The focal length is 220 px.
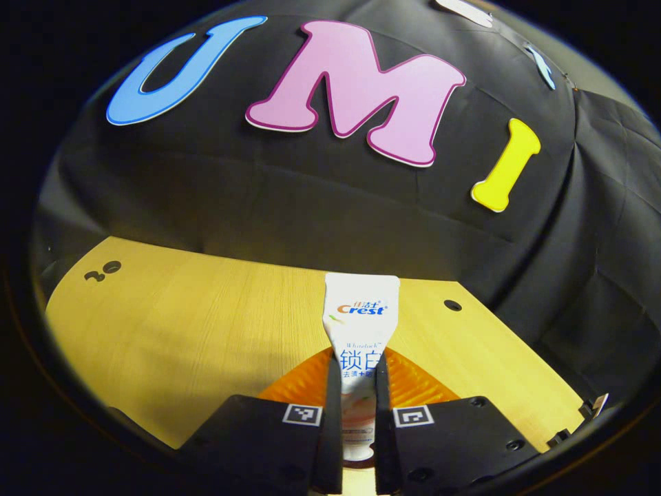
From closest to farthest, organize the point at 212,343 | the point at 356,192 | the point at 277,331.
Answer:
the point at 212,343 → the point at 277,331 → the point at 356,192

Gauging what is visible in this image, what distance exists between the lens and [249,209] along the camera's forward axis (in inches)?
16.29

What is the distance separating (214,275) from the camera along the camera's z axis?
41.5 centimetres

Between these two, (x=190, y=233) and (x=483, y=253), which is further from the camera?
(x=483, y=253)

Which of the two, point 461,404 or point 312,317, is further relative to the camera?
point 312,317

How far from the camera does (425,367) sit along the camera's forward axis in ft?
0.953

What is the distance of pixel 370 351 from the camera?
12.1cm

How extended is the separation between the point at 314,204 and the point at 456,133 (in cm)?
34.4

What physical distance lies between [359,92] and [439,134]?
0.185m

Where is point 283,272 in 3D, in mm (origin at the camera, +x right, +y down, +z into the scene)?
(-107, 62, 488)

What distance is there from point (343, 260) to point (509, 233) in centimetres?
52.6

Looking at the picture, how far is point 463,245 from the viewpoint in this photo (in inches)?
20.74

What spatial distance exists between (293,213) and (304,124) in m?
0.195

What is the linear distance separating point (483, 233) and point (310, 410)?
63.4 cm

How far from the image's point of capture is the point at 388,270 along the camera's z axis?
0.548 metres

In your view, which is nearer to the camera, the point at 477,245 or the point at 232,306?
the point at 232,306

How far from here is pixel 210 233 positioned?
1.430 ft

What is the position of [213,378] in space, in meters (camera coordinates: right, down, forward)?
(-0.158, 0.183, 0.205)

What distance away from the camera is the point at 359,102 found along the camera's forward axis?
306 millimetres

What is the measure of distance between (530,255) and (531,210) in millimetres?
201

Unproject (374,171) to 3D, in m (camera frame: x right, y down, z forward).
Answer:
(0.080, -0.168, 0.393)

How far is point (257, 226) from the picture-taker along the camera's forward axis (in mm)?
441

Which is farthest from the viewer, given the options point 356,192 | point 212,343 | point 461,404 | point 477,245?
point 477,245
